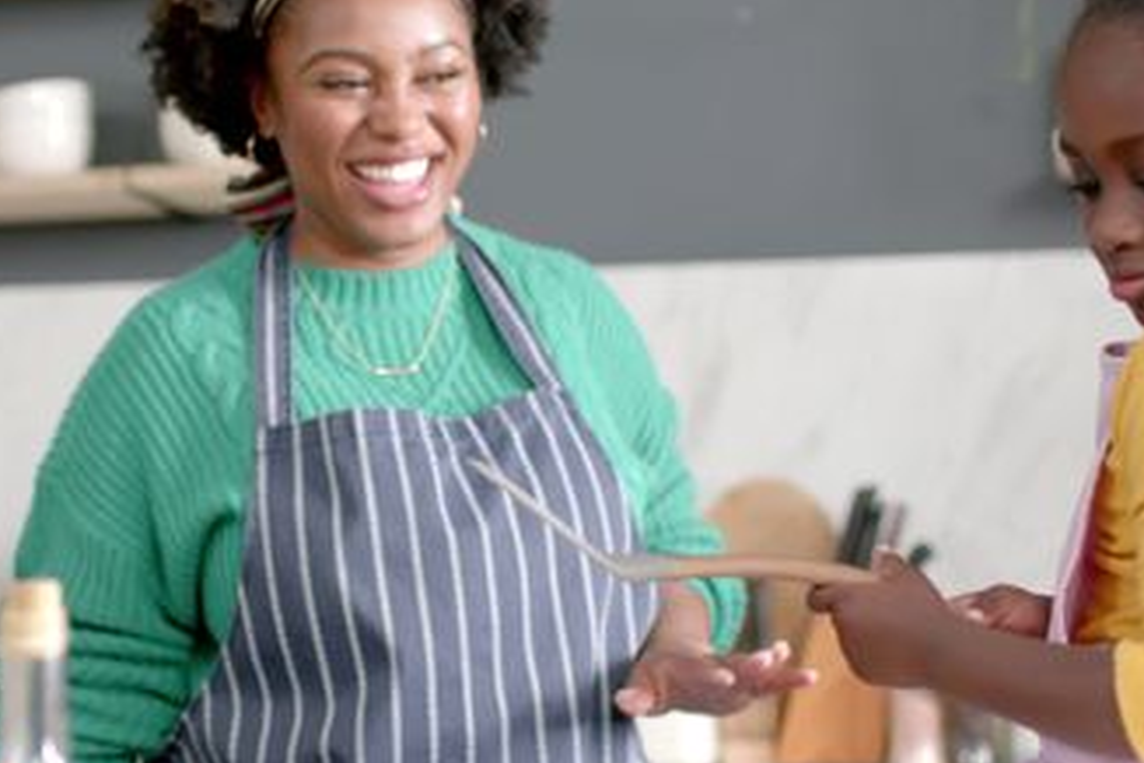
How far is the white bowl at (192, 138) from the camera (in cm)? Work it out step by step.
Edges: (159, 109), (230, 162)
Physical span ≈ 10.9 cm
Apparent span = √((230 − 159)² + (162 − 109)²) = 89 px
Focal length ≈ 2690 px
Distance = focal length × physical span ÷ apparent span = 2690 × 10.9 ÷ 89 = 329.4 cm
